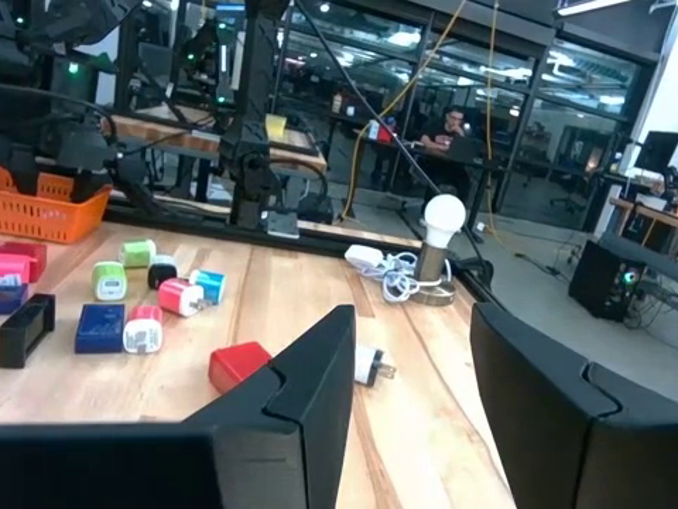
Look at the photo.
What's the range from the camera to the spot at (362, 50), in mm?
I'd say 3943mm.
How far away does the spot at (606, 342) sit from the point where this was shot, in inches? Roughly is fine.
Roughly 101in.
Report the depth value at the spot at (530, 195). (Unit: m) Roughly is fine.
Somewhere near 4.37m.
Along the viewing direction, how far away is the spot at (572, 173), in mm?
4294mm.
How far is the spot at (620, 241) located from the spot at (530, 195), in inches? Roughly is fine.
It's about 52in.
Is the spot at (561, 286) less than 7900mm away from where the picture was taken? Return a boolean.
True
